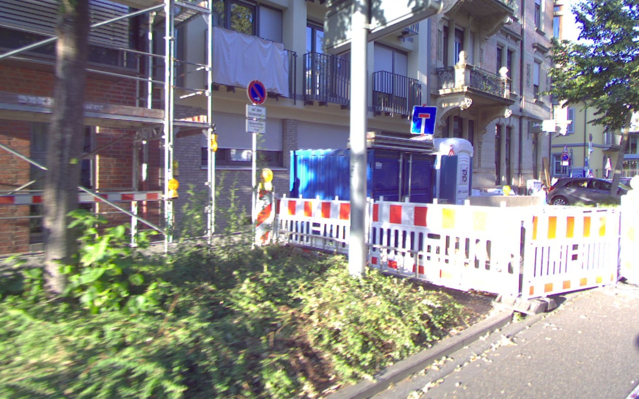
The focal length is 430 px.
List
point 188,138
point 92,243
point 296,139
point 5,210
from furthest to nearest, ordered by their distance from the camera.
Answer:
point 296,139, point 188,138, point 92,243, point 5,210

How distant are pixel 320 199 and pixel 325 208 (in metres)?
0.18

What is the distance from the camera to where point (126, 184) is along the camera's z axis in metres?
8.64

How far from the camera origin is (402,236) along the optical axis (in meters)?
7.52

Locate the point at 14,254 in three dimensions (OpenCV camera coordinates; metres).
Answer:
(-5.20, 0.90, 7.20)

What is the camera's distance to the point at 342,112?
12724 millimetres

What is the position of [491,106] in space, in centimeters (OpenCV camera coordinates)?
(749, -393, 1874)

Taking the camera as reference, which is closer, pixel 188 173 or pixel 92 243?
pixel 92 243

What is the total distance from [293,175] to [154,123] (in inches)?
105

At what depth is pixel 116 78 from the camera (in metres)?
8.28

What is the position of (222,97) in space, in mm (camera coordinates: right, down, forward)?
(-2315, -2344, 10004)

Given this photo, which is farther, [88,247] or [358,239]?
[88,247]

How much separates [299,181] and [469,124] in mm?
12873

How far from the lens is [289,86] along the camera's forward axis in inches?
435

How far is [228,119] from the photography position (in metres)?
10.4

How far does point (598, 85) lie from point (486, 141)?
17.9 feet

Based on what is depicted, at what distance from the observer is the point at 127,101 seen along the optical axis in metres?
8.53

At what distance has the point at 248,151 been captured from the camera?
40.8 feet

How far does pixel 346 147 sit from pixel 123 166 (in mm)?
4668

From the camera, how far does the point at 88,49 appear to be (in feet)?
10.2

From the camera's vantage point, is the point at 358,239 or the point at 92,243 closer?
the point at 358,239

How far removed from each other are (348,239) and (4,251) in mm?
5937

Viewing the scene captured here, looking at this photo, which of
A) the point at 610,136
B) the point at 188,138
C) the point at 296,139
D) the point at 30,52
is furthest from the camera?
the point at 610,136
